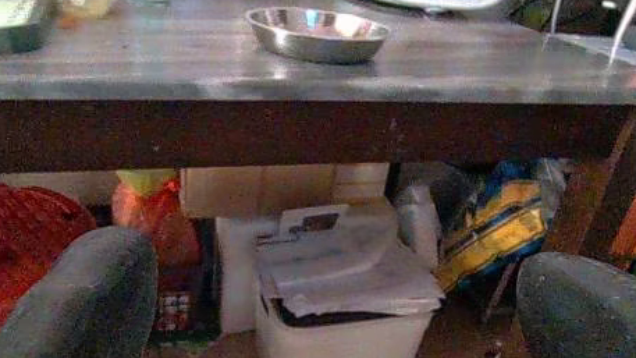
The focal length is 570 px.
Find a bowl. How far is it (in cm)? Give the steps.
Pixel: (334, 41)
Opposite edges: (252, 27), (382, 44)
Size in the image = √((382 − 252)² + (44 − 27)²) = 131 px
True size ≈ 13.3 cm
Distance from the camera = focal length × true size / size in the image = 570 × 13.3 / 131 = 57.9 cm
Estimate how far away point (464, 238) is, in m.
1.208
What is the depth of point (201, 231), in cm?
115.9
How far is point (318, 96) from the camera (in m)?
0.517
